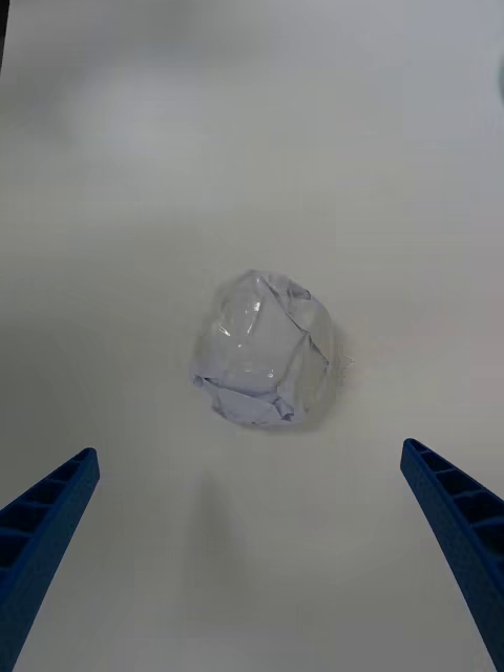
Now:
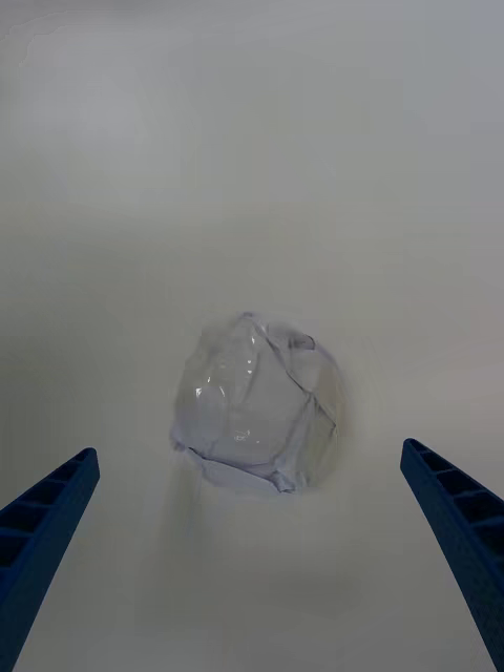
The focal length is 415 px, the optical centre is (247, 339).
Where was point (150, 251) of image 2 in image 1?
[171, 232]
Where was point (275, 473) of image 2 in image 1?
[277, 399]
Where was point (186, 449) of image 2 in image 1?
[203, 382]
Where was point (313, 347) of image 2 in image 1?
[309, 297]
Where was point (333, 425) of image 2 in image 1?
[327, 363]
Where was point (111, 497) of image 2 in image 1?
[139, 437]
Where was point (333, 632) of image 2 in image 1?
[331, 550]
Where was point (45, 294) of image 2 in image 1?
[82, 270]
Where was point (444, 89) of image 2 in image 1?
[432, 86]
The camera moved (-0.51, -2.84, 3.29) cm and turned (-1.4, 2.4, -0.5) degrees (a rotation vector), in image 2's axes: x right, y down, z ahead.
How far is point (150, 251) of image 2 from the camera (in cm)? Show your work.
Match in image 1: (171, 232)
Lens distortion: small
With the camera's turn undone = (171, 232) rotated by (1.4, -2.4, 0.5) degrees = (153, 219)
Shift in y = 219 - 251 = -32 px
Pixels from centre = 219 - 339 = -120 px
Depth = (focal length · move down - pixels from centre · move ahead) / shift = (415 · (-2.84) - (-120) · 3.29) / (-32) = (-1178.6 - (-394.8)) / (-32) = -783.8 / (-32) = 24.5 cm
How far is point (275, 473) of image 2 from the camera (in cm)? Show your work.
Match in image 1: (277, 399)
Lens distortion: small
With the camera's turn undone = (277, 399) rotated by (1.4, -2.4, 0.5) degrees = (259, 389)
Shift in y = 389 - 473 = -84 px
Pixels from centre = 389 - 339 = 50 px
Depth = (focal length · move down - pixels from centre · move ahead) / shift = (415 · (-2.84) - 50 · 3.29) / (-84) = (-1178.6 - 164.5) / (-84) = -1343.1 / (-84) = 16.0 cm
